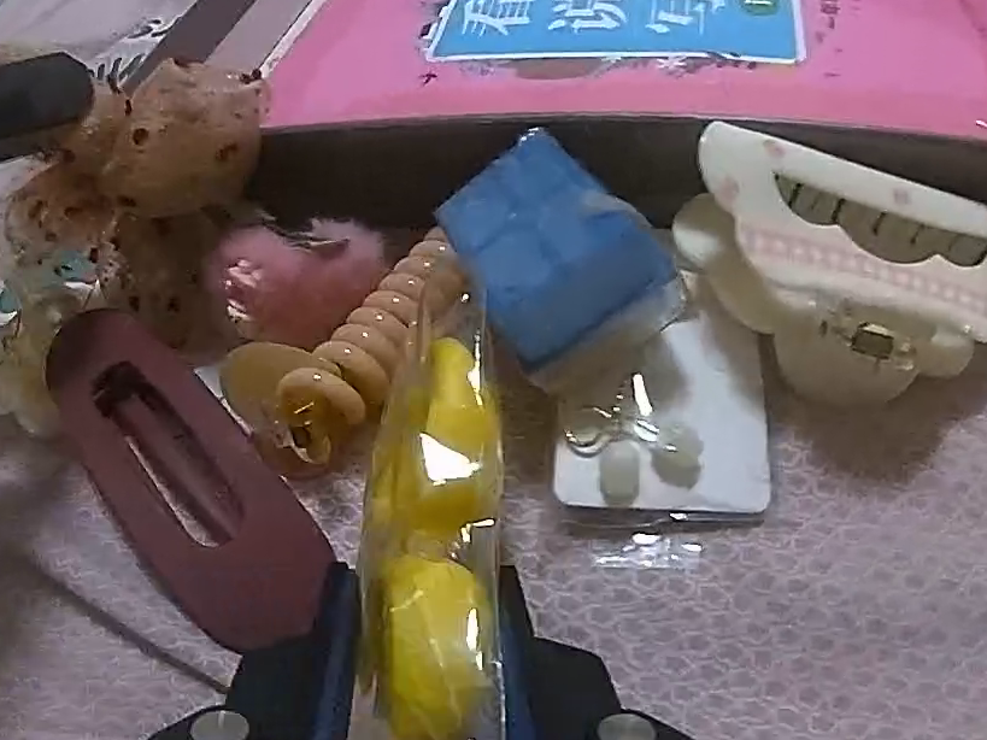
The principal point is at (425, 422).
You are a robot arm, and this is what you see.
From the gripper camera's point of view, where exactly is the maroon hair clip? Please answer with x, y, z in mm using the axes x right, y down, z forward.
=> (-51, 11, 155)
quick one: x, y, z of the earring card from the camera in mm? axes x right, y down, z forward.
=> (45, 1, 132)
x, y, z in mm of the blue packet relative to the camera (x right, y down, z forward)?
=> (23, -25, 121)
